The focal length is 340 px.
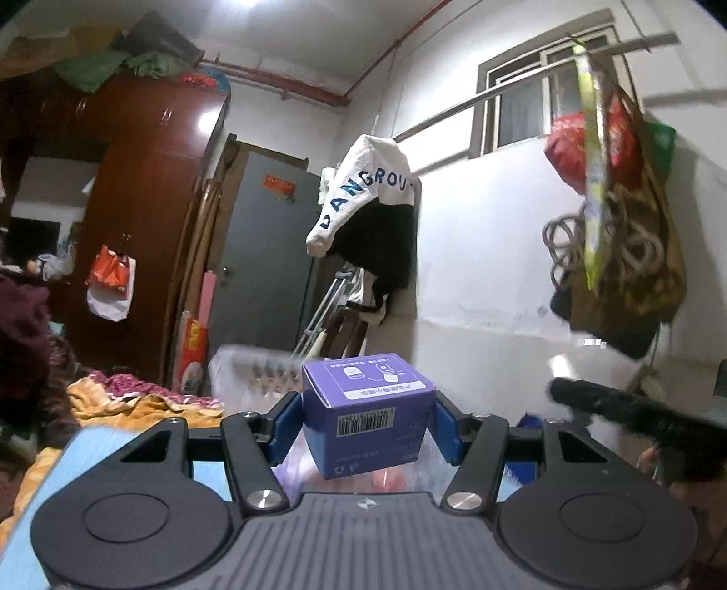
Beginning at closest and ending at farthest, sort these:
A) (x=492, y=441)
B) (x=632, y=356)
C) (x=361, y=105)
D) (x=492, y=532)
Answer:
(x=492, y=532), (x=492, y=441), (x=632, y=356), (x=361, y=105)

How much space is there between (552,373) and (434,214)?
0.88m

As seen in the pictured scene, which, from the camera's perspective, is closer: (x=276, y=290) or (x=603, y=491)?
(x=603, y=491)

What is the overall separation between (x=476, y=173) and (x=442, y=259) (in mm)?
380

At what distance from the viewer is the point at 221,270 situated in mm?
2485

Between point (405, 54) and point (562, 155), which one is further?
point (405, 54)

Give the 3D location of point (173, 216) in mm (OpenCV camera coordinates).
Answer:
(-1295, -725, 1976)

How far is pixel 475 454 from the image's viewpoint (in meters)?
0.08

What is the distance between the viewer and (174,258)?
2023 millimetres

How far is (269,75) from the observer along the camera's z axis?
244.0 cm

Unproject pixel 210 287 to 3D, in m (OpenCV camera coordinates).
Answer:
(-1.206, -0.277, 2.490)

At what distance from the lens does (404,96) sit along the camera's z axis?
1813 millimetres

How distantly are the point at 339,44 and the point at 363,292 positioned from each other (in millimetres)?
2305

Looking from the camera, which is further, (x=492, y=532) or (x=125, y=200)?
(x=125, y=200)

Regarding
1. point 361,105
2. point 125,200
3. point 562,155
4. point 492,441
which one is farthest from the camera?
point 361,105

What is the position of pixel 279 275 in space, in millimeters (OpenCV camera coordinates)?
(-682, -381, 2717)

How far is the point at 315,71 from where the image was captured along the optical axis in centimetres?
257.4

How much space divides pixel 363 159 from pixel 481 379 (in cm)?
97.9

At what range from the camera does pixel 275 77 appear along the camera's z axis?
2474mm

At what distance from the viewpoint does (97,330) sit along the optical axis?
179.7 cm

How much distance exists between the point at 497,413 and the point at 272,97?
3.21 m

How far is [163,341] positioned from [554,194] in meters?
2.37

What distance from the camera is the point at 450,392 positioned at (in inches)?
45.39
